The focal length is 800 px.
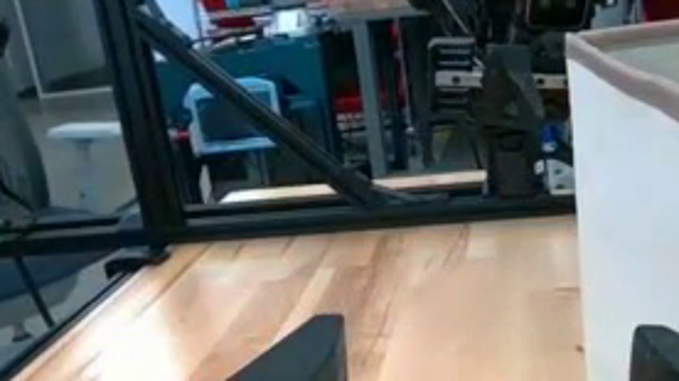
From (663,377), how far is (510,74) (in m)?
0.49

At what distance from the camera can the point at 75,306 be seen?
730 millimetres

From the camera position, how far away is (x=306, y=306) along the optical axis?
62.6cm

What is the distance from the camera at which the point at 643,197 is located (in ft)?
0.83

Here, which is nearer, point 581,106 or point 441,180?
point 581,106

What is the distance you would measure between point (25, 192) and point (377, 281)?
1.701 ft

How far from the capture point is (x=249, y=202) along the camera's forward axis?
878 millimetres

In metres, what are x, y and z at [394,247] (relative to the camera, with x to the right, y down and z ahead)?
(0.052, 0.051, 0.722)

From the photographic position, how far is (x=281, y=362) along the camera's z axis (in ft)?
0.30

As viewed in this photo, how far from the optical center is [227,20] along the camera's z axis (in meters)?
2.69

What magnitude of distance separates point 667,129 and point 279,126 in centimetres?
57.3

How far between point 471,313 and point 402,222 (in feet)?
0.72

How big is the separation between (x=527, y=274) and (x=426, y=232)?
14.5 cm

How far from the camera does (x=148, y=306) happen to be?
26.76 inches

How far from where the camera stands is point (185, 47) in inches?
30.27

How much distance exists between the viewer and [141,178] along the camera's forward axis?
0.83 meters

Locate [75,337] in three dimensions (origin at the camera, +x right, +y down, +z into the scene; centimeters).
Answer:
(-20.4, 11.6, 64.2)

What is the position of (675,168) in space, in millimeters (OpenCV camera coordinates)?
(95, -6, 218)

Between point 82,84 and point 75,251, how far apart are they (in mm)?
4626
